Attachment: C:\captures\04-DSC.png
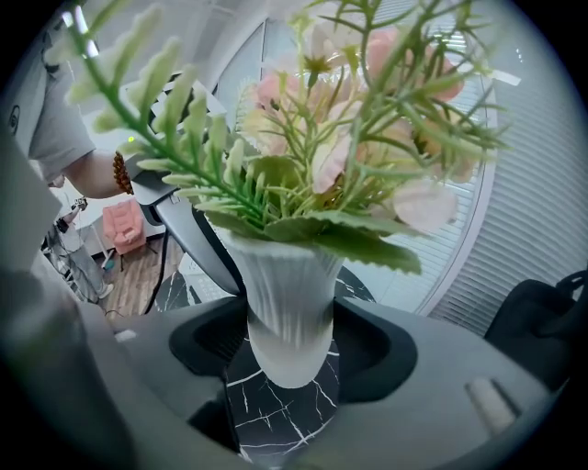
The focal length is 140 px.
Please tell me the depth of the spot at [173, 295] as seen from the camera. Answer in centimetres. 41.5
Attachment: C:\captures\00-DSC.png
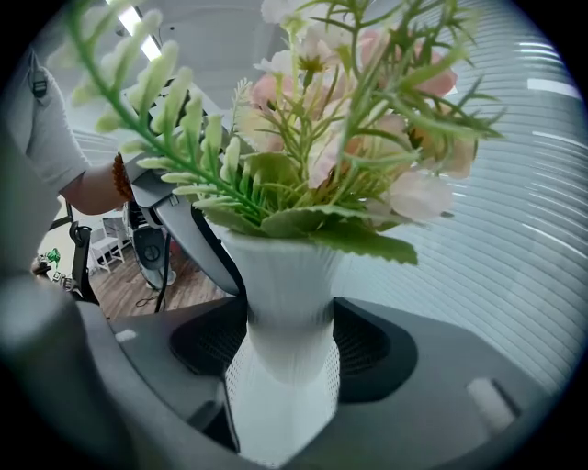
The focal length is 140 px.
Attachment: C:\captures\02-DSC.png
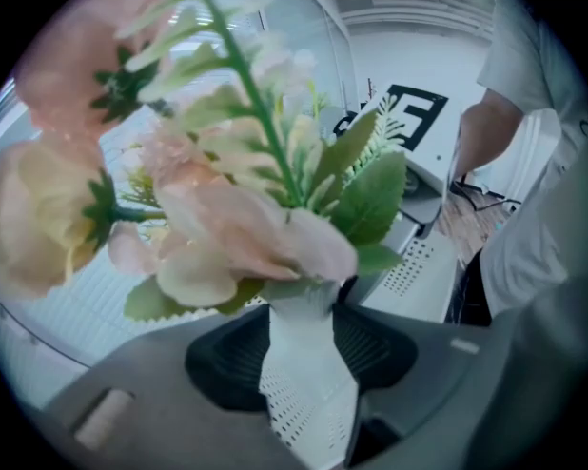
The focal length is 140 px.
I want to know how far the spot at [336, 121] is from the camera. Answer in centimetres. 101.6
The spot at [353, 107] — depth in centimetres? 139.8
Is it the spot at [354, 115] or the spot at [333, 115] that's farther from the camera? spot at [333, 115]
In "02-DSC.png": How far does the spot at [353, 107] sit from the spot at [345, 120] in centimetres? 128.2
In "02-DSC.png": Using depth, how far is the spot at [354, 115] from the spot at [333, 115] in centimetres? 53.9
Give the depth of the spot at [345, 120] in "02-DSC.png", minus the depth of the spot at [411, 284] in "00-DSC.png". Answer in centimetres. 34.8
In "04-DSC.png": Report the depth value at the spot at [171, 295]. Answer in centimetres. 41.4
